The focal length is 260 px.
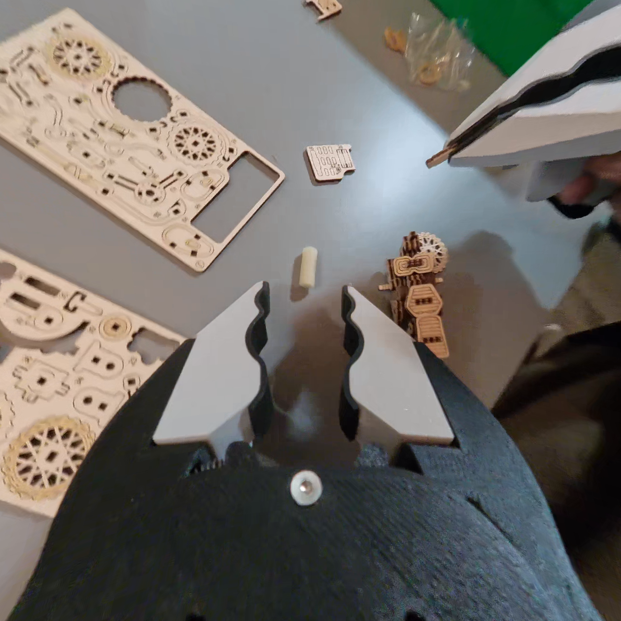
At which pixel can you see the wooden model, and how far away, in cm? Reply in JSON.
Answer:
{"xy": [420, 295], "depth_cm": 14.8}

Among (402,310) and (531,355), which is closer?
(402,310)

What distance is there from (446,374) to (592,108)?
0.120 meters

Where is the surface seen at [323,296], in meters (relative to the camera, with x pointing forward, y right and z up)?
(0.172, 0.008, 0.009)

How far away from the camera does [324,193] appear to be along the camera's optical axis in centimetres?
18.9

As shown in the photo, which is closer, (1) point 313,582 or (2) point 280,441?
(1) point 313,582

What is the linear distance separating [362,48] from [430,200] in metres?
0.152

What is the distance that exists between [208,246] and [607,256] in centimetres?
214.8

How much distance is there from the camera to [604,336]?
323 millimetres

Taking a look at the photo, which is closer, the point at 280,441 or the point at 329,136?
the point at 280,441

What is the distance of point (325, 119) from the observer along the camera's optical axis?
0.203 meters

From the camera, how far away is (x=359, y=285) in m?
0.181

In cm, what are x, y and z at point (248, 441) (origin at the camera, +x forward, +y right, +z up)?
(7.3, -1.7, -3.7)

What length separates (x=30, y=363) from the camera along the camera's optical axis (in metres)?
0.122

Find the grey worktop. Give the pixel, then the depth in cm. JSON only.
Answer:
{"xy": [336, 84], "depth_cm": 21.4}

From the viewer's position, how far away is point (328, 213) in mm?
186

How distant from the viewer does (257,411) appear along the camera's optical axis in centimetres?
7.1

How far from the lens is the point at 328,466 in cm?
15.0

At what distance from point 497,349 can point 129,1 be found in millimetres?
360
